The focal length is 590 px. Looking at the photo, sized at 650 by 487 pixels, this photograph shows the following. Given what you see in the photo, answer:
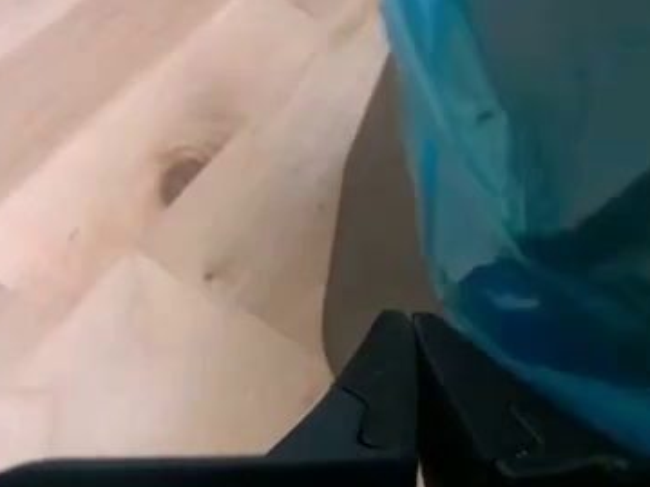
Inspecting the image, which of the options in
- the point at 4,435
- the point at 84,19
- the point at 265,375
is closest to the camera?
the point at 4,435

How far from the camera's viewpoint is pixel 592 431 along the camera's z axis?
0.203ft

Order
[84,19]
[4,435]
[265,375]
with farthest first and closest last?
[84,19] > [265,375] > [4,435]

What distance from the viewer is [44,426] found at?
0.190m

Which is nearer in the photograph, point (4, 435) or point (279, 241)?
point (4, 435)

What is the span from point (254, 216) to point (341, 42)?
0.107 m

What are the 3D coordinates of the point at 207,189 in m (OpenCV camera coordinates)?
(-0.046, -0.022, 0.237)

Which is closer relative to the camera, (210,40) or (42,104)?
(42,104)

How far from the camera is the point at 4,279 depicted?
203mm

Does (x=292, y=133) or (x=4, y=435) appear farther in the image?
(x=292, y=133)

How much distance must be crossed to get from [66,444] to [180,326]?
5.1 centimetres

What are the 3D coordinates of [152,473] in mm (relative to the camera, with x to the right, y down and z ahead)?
(-10, 14, 35)

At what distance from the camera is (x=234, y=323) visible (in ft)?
0.720

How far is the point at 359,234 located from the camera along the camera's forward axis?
0.247 meters

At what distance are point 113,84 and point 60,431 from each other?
136 mm

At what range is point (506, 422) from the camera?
2.50 inches

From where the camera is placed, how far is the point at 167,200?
23.1 cm

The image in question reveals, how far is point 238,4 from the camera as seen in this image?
279 millimetres

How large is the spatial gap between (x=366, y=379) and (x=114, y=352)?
151 mm

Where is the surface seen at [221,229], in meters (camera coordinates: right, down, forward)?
(-0.040, -0.006, 0.233)

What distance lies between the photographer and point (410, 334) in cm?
9.2

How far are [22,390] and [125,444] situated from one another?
0.120 feet

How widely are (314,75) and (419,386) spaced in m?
0.218
